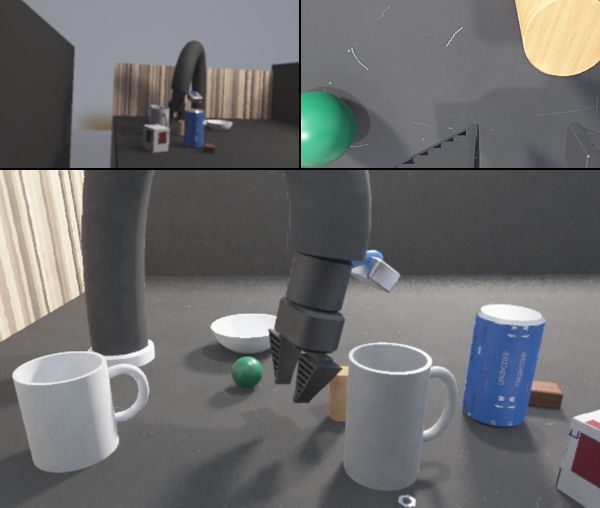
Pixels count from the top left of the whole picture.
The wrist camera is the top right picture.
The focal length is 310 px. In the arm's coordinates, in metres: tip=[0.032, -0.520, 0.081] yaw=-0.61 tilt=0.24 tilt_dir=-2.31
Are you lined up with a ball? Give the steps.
Ball: pixel (312, 129)
Where the gripper would land: (517, 93)
Gap right in the image ≈ -0.099 m
Gap up in the image ≈ 0.002 m
Image right, in the arm's axes = (cos(yaw), sin(yaw)) = (cos(-0.61), sin(-0.61)) = (0.820, -0.573)
Image up, in the arm's axes = (-sin(yaw), cos(yaw)) = (0.573, 0.820)
Move = gap right × image right + gap up × image up = -0.099 × (0.820, -0.573) + 0.002 × (0.573, 0.820) = (-0.080, 0.058) m
Target = tip + move = (0.032, -0.520) + (-0.080, 0.058) = (-0.048, -0.462) m
Length of the move = √((-0.080)² + 0.058²) = 0.099 m
Lined up (within 0.02 m)? 0.099 ≥ 0.02, so no
